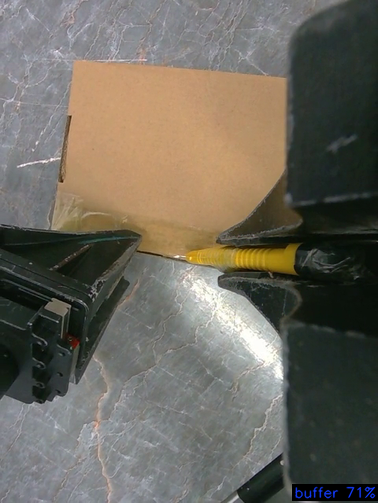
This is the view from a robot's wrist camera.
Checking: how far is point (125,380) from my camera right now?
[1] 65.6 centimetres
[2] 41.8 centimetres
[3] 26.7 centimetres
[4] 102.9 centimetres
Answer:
[3]
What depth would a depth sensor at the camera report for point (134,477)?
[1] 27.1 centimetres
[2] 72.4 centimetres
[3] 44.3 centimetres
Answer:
[1]
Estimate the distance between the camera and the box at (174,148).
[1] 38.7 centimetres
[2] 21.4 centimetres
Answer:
[2]
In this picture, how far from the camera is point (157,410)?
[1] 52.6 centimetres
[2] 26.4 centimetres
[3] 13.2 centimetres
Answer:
[2]
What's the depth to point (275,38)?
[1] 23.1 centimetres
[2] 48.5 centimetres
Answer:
[1]
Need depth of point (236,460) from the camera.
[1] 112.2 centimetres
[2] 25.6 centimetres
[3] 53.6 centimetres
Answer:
[2]
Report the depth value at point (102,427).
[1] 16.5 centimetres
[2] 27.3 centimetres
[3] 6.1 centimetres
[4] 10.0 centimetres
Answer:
[2]
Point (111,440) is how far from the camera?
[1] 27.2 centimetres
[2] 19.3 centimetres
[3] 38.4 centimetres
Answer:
[1]
